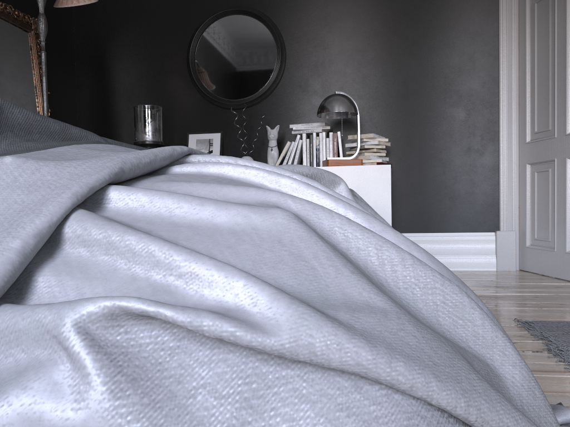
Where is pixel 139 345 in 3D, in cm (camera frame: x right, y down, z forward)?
(-14, 11, 46)

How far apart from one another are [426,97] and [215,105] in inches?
74.3

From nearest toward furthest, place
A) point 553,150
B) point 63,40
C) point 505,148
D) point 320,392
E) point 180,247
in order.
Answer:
point 320,392, point 180,247, point 553,150, point 505,148, point 63,40

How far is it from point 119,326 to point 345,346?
0.21 m

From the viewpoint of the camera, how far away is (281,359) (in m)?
0.50

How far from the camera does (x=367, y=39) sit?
4.32 meters

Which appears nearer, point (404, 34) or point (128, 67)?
point (404, 34)

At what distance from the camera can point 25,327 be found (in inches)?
18.0

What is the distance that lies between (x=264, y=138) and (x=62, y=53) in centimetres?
203

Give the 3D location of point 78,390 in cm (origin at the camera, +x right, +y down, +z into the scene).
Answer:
(-18, 14, 42)

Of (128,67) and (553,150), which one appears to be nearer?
(553,150)

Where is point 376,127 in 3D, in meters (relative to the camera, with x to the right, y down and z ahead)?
(0.80, -0.84, 4.34)

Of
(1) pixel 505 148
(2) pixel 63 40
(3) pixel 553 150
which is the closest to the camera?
(3) pixel 553 150

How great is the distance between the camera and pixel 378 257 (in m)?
0.70

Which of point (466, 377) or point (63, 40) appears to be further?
point (63, 40)

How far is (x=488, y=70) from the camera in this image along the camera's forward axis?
13.7 feet

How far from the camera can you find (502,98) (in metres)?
4.14

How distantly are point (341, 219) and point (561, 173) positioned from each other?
11.6ft

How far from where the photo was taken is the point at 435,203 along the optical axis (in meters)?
4.29

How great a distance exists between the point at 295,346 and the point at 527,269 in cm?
413

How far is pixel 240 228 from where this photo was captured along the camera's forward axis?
621 mm

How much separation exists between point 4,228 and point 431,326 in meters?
0.55

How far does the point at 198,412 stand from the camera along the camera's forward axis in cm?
44
